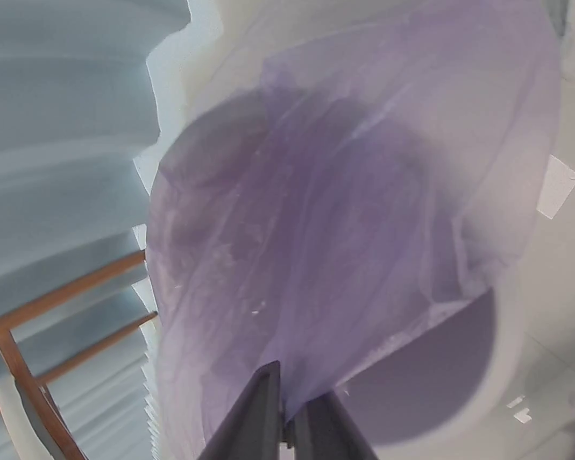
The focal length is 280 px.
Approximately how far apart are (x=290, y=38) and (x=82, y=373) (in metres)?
0.89

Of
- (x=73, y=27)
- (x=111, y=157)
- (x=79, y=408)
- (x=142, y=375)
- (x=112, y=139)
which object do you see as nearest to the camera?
(x=73, y=27)

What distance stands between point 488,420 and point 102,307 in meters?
0.84

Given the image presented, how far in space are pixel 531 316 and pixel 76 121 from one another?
26.03 inches

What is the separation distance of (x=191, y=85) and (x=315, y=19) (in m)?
0.25

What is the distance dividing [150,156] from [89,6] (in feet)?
1.07

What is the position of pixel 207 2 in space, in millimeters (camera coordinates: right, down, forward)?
(-130, -365, 361)

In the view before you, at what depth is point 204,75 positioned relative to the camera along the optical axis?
414 millimetres

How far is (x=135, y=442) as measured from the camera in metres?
1.26

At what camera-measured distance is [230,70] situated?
37.9 cm

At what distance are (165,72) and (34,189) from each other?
1.014ft

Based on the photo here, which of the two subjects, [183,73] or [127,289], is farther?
[127,289]

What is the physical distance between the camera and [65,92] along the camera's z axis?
0.31 m

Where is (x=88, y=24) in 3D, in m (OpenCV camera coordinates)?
(-0.277, -0.283, 0.277)

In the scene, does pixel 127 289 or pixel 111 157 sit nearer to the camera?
pixel 111 157

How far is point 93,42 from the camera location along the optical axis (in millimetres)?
316

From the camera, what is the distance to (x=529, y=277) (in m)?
0.26

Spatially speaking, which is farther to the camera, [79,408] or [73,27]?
[79,408]

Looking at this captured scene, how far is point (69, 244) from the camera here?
0.40 m

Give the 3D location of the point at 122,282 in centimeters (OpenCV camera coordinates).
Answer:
(-39.7, 12.7, 60.7)

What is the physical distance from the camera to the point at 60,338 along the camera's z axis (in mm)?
516

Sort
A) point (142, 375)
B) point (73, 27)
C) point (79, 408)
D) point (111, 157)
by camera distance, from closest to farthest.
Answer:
point (73, 27) < point (111, 157) < point (79, 408) < point (142, 375)

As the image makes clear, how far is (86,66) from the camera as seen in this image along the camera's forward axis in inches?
12.81
